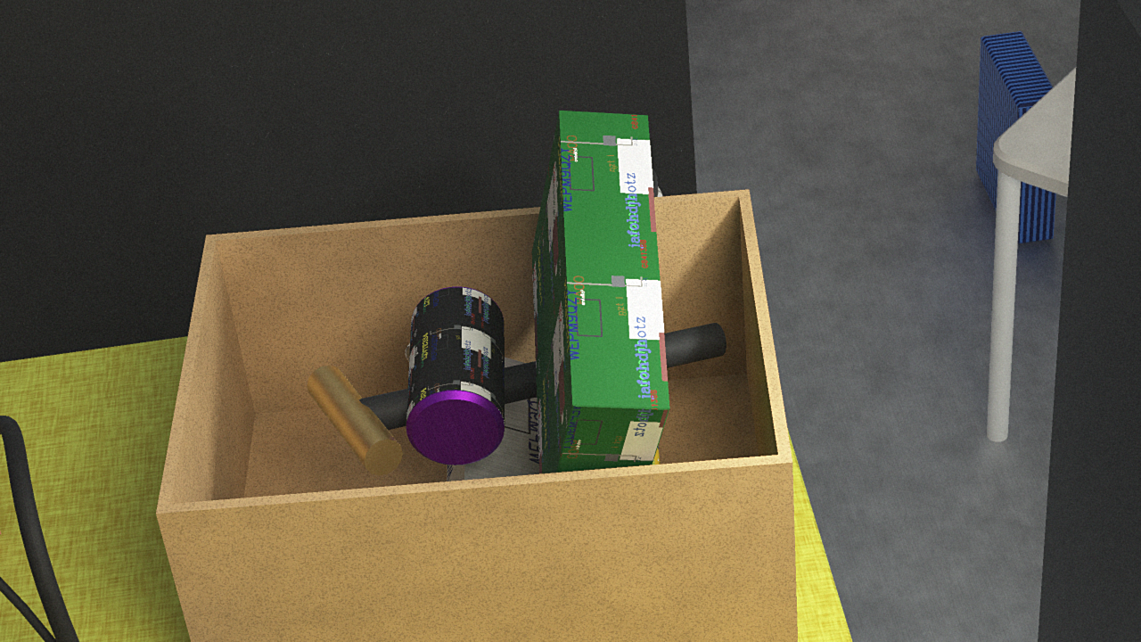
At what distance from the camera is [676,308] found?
5.428ft

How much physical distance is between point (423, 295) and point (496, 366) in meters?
0.167

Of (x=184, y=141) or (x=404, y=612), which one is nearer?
(x=404, y=612)

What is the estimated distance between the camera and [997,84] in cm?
321.6

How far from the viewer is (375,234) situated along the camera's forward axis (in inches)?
63.19

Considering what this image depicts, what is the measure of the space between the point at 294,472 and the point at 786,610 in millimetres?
414

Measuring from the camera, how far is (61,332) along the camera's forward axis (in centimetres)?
215.5

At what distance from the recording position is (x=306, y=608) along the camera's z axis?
56.28 inches

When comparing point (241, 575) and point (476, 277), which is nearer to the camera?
point (241, 575)

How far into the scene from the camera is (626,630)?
145.0cm

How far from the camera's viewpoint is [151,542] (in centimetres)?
160.5

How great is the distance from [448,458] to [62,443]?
38.4 centimetres

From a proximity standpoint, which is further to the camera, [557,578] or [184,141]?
[184,141]

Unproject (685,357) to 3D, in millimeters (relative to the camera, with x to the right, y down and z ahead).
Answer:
(82, 26, 1562)

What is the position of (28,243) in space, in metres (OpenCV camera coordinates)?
(-0.516, -0.073, 2.088)

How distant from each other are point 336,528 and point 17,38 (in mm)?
767

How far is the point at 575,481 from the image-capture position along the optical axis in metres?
1.368
